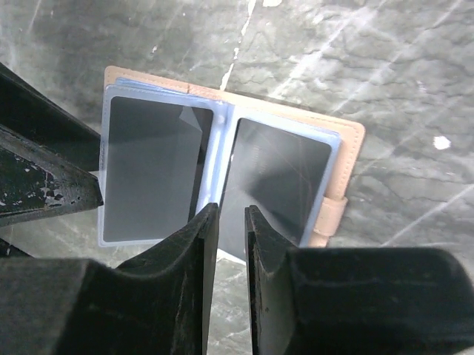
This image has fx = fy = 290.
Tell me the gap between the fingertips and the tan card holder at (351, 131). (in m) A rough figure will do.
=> ~0.07 meters.
